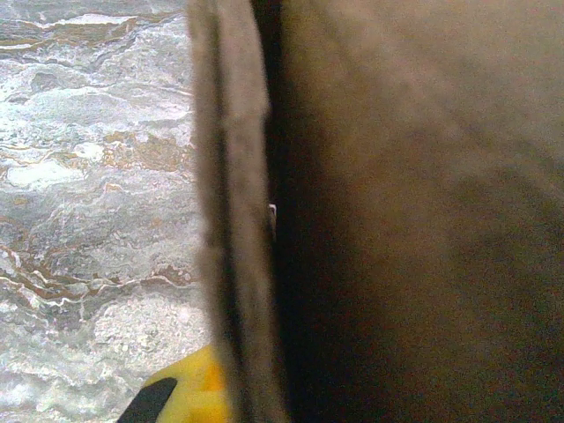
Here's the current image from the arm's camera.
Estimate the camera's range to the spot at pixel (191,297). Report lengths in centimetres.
27.4 cm
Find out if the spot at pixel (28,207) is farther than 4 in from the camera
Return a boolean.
True
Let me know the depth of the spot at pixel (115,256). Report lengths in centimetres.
23.4 cm
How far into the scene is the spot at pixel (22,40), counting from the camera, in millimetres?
206 mm
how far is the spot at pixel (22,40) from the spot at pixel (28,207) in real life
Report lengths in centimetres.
10.1 cm
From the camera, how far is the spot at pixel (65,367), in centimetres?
20.6 cm
